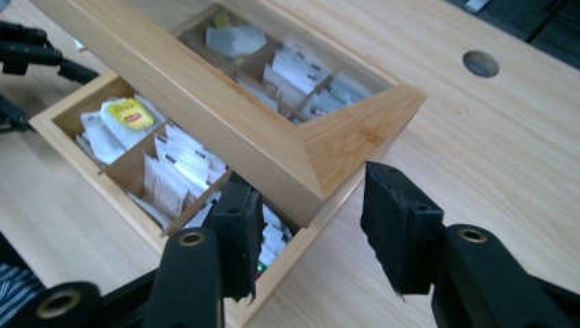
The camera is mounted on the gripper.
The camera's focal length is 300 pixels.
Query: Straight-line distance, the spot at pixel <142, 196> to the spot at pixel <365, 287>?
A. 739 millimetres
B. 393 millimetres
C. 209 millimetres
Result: C.
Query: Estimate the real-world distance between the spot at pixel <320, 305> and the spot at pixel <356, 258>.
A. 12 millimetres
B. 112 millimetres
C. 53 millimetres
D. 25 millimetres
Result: C.
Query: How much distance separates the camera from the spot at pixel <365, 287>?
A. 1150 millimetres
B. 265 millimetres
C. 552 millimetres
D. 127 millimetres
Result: B.
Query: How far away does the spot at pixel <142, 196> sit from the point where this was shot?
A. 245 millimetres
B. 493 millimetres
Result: A.
